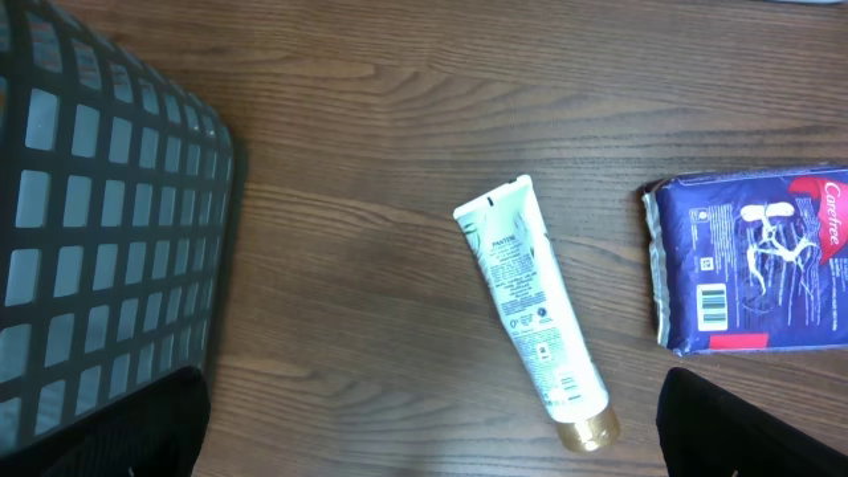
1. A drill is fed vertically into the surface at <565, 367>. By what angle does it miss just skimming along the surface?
85°
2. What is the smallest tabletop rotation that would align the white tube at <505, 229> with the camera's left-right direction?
66°
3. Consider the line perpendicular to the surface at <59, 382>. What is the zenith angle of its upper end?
85°
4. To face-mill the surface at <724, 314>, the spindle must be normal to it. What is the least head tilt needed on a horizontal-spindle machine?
85°
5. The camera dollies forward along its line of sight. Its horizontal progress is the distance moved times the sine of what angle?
9°
